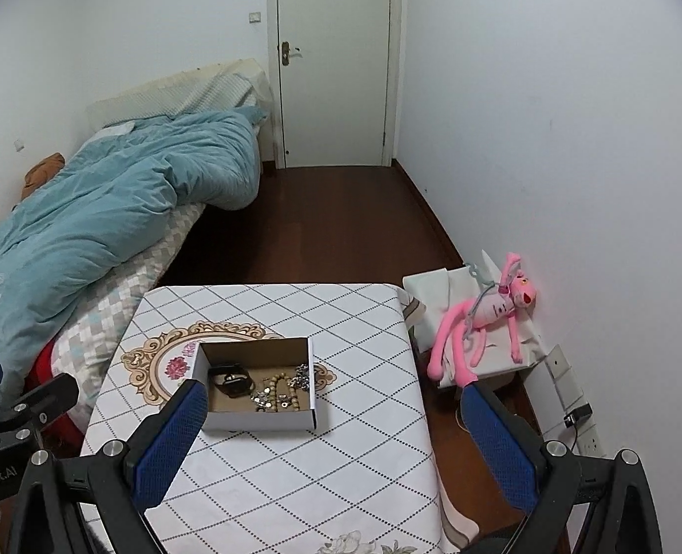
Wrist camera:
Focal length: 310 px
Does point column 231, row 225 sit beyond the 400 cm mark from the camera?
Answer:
No.
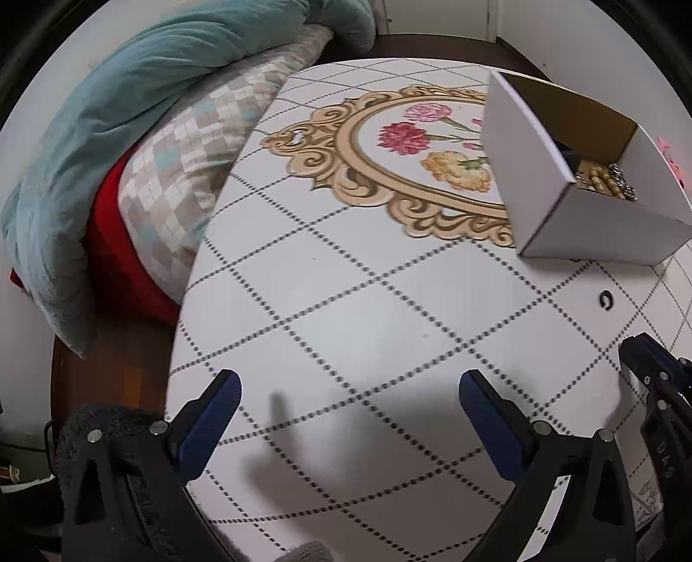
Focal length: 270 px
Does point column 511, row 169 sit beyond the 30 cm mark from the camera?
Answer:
No.
